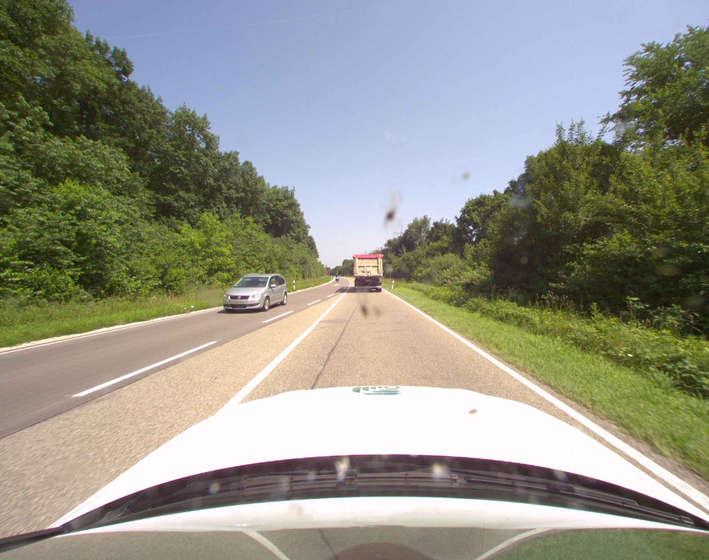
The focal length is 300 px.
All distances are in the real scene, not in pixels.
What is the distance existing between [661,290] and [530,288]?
6.49 metres

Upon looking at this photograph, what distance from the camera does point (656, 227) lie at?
8.55 m

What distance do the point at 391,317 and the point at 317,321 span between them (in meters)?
2.72

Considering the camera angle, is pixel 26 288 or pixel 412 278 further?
pixel 412 278

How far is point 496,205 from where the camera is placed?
33.6 m

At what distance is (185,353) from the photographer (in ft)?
21.0

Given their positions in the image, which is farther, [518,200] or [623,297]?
[518,200]

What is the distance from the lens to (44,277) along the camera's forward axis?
11.6 m

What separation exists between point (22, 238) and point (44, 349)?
688 cm

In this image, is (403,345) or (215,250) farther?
(215,250)

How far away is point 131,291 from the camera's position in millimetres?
15789

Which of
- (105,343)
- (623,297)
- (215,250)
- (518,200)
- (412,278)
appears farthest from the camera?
(412,278)

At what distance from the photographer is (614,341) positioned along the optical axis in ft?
17.7

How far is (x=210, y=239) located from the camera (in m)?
23.4

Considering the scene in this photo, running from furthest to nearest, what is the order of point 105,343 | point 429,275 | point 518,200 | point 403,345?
point 429,275
point 518,200
point 105,343
point 403,345

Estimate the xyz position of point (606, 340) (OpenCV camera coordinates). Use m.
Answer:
(4.88, 1.14, 5.50)

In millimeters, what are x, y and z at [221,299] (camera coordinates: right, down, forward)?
(-8253, 1206, 19292)

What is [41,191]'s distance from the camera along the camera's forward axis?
13.3 metres

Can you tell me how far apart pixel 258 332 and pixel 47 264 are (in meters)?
9.90

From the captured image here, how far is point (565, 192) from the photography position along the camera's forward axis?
12.5 metres

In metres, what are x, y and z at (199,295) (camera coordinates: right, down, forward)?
(-8.67, 0.86, 17.43)

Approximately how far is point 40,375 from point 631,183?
16.4 meters

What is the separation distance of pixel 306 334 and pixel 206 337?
261 centimetres
